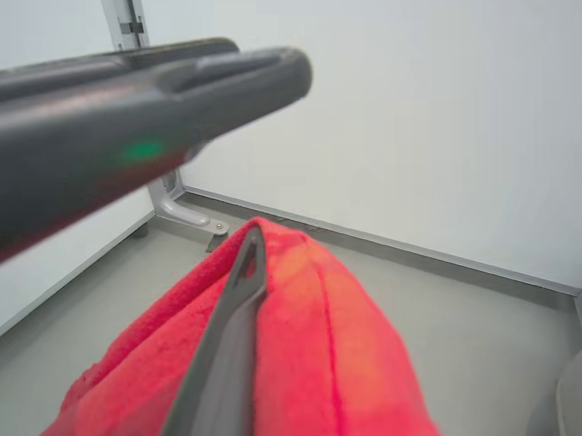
point (x=100, y=3) further from lens than point (x=570, y=284) No
Compute the depth of point (x=435, y=130) in camera coordinates. I need it in inches. Leave out the unit. 23.0
Estimate the camera's range to point (x=103, y=278). I need it in inches. Leave out the unit. 29.3
Does point (x=341, y=54) sit beyond the 28 inches mark from the camera? No
From point (x=100, y=3), how far is point (x=570, y=284)? I need it in inches. Leave out the unit. 39.2
